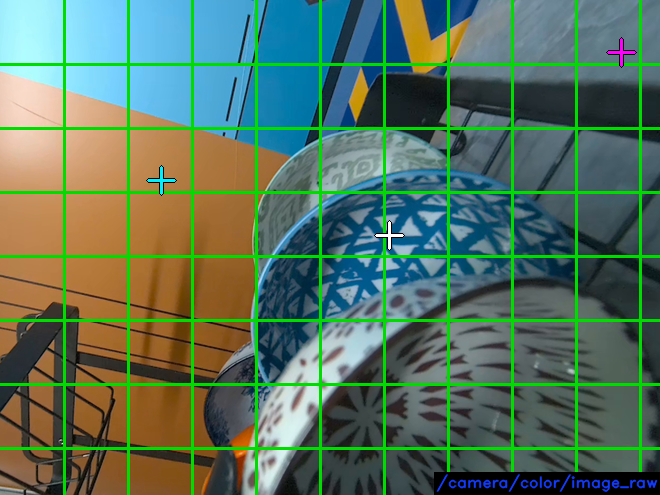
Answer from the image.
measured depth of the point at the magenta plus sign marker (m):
0.18
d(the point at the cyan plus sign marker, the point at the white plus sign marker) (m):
0.26
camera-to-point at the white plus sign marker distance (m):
0.15
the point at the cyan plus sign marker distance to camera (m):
0.32
